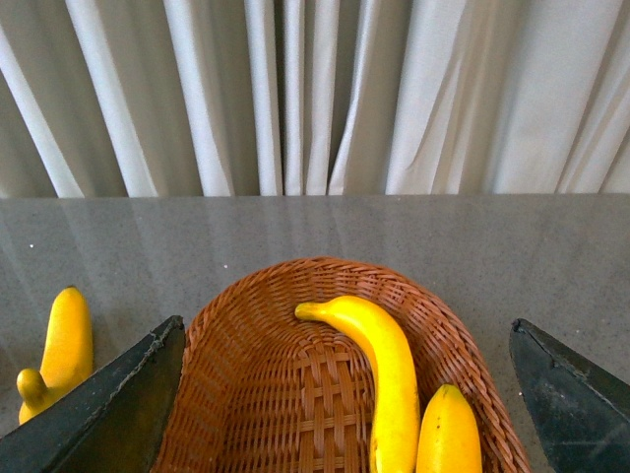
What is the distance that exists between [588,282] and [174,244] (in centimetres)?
52.7

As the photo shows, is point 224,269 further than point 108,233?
No

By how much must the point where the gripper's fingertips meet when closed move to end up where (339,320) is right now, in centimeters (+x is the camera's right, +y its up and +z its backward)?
(1.4, -5.0, -25.7)

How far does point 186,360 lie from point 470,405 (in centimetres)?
20.9

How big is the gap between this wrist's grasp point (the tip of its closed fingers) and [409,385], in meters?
0.21

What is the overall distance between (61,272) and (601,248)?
2.318 ft

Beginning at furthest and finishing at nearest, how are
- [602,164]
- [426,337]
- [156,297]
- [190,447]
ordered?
1. [602,164]
2. [156,297]
3. [426,337]
4. [190,447]

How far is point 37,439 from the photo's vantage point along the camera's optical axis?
6.0 cm

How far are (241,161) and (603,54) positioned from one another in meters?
0.53

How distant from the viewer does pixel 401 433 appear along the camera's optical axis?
10.24 inches

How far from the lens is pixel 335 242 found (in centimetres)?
53.7

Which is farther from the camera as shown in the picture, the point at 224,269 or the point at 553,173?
the point at 553,173

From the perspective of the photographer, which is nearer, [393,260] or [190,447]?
[190,447]

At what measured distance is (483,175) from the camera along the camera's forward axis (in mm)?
662

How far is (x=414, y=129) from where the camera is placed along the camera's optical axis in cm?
57.5

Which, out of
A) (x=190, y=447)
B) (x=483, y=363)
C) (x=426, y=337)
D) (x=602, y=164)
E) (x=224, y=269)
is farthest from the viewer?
(x=602, y=164)

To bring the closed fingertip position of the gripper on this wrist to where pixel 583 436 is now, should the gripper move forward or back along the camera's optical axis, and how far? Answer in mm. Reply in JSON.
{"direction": "back", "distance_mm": 25}

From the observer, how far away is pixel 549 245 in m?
0.53

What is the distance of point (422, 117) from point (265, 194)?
0.28m

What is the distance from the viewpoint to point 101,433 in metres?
0.07

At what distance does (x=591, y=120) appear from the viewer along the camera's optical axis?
1.859 ft

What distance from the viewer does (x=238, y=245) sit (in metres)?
0.54

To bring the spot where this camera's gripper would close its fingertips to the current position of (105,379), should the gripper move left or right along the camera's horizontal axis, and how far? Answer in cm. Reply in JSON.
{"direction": "left", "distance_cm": 4.7}

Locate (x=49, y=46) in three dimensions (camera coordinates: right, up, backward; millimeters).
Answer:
(-380, 278, -556)

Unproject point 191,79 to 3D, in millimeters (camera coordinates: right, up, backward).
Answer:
(-174, 227, -548)

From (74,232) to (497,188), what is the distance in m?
0.67

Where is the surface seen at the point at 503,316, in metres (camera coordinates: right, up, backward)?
(0.201, -0.081, -0.416)
